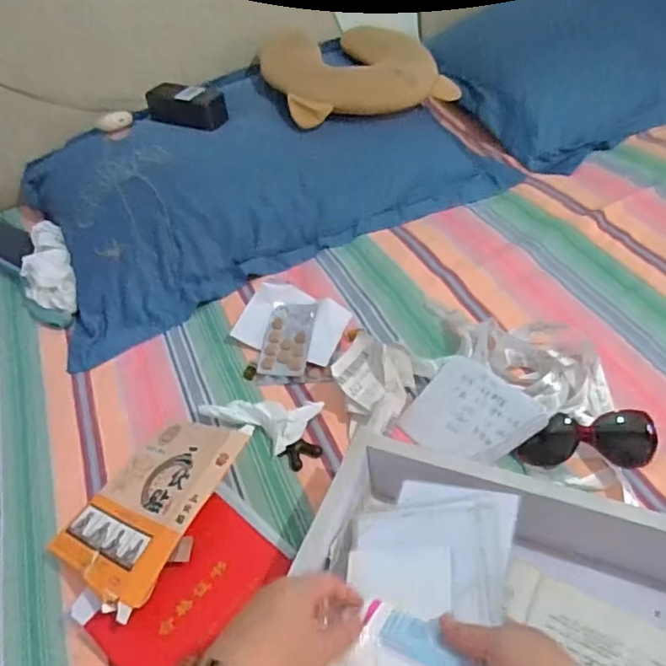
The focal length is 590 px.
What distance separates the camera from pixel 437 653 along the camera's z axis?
40.3 centimetres

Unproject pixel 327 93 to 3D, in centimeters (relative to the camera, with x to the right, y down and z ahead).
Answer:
(-0.9, -38.5, 94.4)

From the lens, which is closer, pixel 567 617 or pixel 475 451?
pixel 567 617

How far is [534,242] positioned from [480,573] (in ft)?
1.746

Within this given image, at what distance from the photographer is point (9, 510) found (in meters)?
0.635

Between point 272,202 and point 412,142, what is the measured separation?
0.281 m

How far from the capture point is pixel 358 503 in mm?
542

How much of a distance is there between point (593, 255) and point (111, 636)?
2.378ft

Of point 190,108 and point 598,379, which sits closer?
point 598,379

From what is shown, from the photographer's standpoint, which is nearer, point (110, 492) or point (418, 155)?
point (110, 492)

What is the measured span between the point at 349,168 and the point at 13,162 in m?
0.582

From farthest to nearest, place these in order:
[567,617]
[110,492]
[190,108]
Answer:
1. [190,108]
2. [110,492]
3. [567,617]

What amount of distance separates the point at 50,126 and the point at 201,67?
11.12 inches

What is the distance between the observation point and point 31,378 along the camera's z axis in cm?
77.2

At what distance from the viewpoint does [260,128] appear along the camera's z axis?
3.159 feet

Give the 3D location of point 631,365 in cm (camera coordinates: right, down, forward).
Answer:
(34.0, 3.7, 66.6)

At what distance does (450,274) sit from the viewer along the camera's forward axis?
0.820 m

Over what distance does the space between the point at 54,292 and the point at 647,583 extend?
0.796 meters

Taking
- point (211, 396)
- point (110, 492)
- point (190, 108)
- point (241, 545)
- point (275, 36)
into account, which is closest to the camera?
point (241, 545)

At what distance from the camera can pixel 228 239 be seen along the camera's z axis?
86.9 centimetres

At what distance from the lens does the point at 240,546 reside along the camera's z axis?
1.782ft

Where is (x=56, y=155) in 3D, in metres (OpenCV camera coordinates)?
(-0.466, -0.299, 0.986)

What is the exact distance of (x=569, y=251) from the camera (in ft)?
2.655
